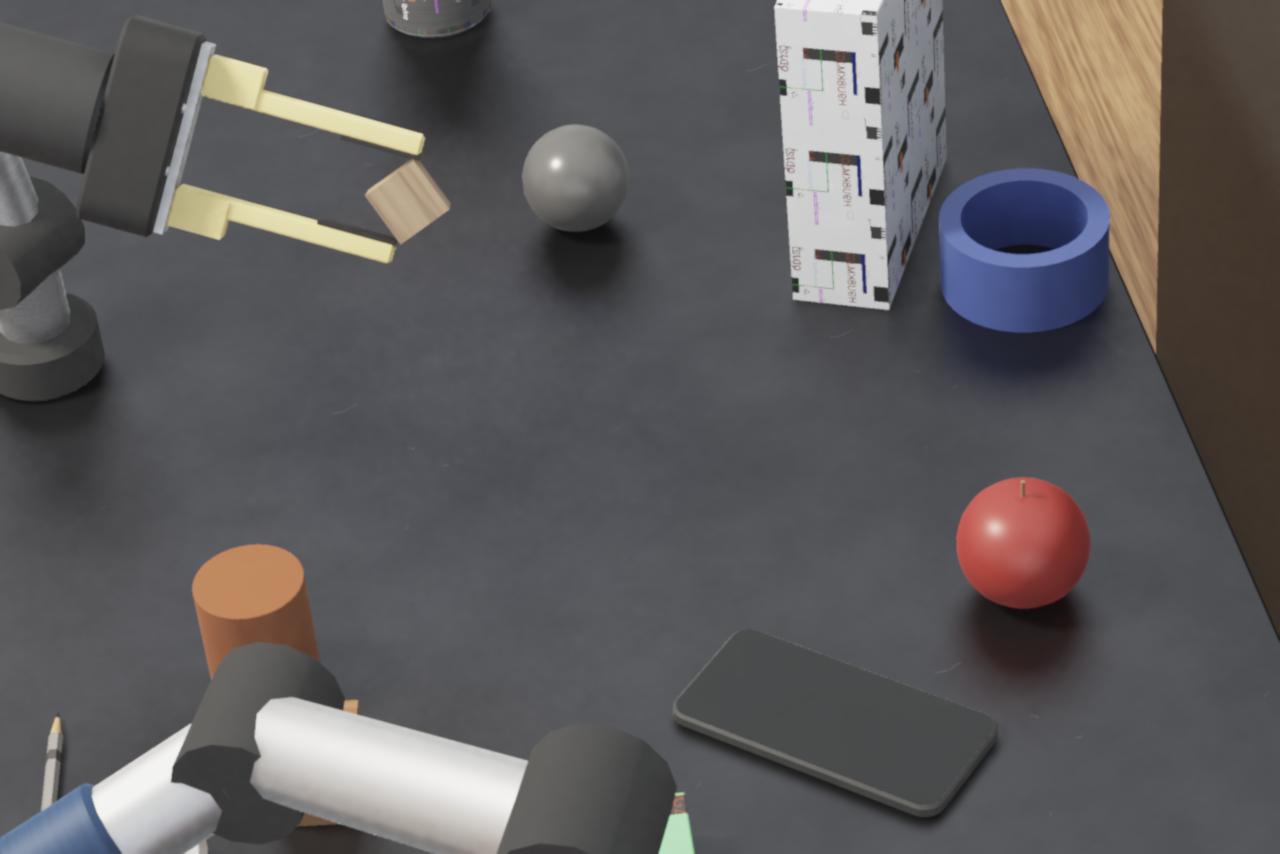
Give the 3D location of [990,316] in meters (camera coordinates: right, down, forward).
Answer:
(0.208, -0.066, 2.051)

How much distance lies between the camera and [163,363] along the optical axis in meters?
2.094

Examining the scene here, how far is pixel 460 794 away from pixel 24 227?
79.2 cm

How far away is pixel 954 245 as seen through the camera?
2043mm

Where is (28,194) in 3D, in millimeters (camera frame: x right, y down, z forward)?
(-357, -136, 2016)

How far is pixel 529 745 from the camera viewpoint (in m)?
1.810

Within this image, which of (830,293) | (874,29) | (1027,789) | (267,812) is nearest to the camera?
(267,812)

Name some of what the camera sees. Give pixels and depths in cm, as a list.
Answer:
- block (408, 200): 181.2 cm

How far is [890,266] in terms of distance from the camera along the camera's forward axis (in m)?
2.067

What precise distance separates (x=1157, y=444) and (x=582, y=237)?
40.8cm

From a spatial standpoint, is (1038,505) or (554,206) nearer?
(1038,505)

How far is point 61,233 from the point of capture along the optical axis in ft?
6.668

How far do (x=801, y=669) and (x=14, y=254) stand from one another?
0.535m

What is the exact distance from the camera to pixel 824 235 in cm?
205.6

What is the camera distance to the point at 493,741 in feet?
5.952

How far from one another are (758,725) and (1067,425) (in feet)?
0.996

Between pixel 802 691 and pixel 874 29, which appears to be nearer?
pixel 802 691

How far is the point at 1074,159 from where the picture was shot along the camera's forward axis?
3.334 meters
